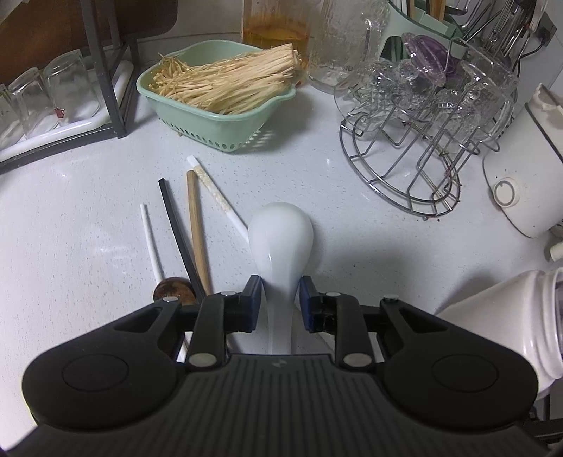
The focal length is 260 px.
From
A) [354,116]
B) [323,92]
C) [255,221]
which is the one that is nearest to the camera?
[255,221]

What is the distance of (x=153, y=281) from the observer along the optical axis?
17.6 centimetres

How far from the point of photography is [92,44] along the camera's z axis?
0.450 ft

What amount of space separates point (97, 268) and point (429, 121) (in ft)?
1.202

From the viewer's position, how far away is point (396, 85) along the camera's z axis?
210mm

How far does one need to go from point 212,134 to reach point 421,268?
0.724 feet

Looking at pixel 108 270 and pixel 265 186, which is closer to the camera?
pixel 108 270

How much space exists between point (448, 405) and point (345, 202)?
0.211m

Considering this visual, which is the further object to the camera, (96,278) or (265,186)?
(265,186)

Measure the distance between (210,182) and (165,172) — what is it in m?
0.048

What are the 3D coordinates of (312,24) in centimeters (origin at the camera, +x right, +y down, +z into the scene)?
(3.9, -23.9, 25.3)

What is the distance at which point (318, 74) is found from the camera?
1.035 ft

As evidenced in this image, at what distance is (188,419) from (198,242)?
16.1cm

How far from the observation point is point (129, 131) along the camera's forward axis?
0.241m

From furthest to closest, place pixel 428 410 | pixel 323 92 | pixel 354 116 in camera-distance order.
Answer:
pixel 323 92 > pixel 354 116 > pixel 428 410

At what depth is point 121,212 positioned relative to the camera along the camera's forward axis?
0.197m

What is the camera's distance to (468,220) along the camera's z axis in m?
0.261

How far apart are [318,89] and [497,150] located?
283 mm

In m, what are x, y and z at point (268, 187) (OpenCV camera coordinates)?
(-0.011, -0.030, 0.231)

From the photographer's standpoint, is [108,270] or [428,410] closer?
[428,410]

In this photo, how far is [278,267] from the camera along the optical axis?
174mm

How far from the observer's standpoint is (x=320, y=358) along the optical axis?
0.060 meters

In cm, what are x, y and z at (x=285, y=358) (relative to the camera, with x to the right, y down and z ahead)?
(0.1, 3.5, 6.0)
